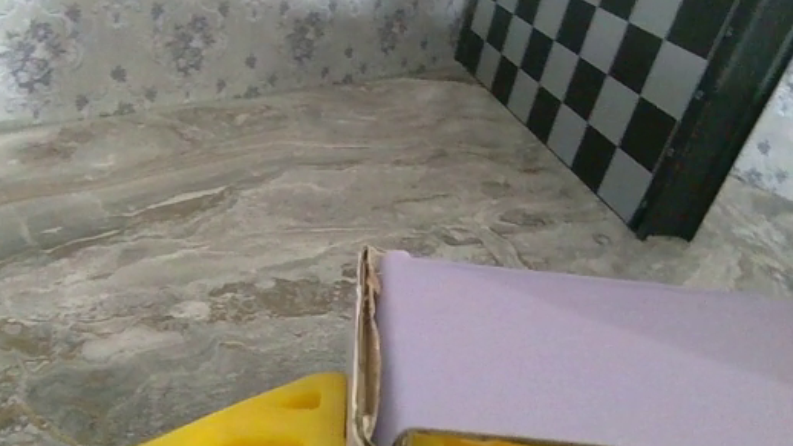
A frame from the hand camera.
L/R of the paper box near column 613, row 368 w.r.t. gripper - right
